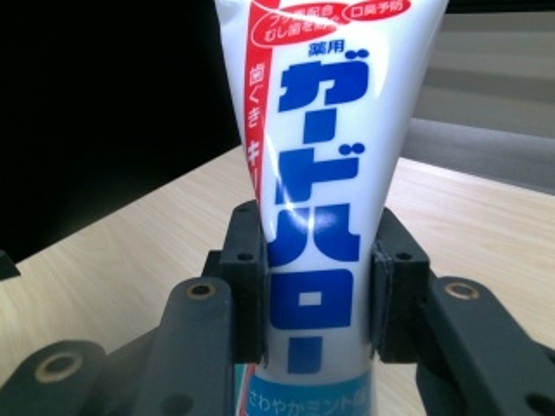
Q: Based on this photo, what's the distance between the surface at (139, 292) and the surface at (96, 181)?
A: 49.8 cm.
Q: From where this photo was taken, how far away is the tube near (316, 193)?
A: 8.6 cm.
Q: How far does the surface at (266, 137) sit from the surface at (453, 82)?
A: 144.8 cm.
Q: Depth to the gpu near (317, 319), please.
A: I can't tell, because I don't see any gpu.
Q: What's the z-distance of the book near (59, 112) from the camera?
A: This image doesn't seem to have a book in it.
